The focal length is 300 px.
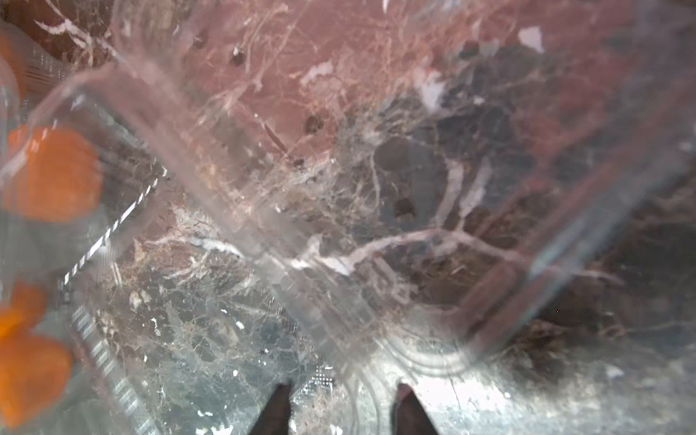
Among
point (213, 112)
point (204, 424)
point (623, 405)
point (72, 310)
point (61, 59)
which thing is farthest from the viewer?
point (72, 310)

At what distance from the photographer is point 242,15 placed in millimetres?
140

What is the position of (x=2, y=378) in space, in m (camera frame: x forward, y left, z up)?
(0.202, 0.243, -0.105)

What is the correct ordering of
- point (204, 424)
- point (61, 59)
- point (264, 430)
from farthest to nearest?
point (61, 59) → point (204, 424) → point (264, 430)

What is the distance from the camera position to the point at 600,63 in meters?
0.09

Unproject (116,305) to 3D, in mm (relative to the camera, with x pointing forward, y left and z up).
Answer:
(219, 173, -61)

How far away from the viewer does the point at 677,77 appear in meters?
0.08

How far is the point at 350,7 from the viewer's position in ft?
0.39

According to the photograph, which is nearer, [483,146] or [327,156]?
[483,146]

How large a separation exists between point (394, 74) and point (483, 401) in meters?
0.12

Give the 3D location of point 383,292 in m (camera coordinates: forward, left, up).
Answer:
(0.124, -0.014, -0.029)

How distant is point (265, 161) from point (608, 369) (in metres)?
0.15

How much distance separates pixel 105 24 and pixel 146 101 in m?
0.06

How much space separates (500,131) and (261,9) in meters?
0.11

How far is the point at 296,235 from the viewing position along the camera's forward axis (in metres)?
0.14

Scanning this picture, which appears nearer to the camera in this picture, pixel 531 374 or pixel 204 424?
pixel 531 374

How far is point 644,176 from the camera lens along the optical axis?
0.09 metres

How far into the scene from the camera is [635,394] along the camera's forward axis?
92 millimetres

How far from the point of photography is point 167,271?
187mm

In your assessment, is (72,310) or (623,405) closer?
(623,405)

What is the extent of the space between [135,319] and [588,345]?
25.7 cm

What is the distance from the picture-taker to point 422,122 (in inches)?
4.35

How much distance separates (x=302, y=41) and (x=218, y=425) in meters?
0.21
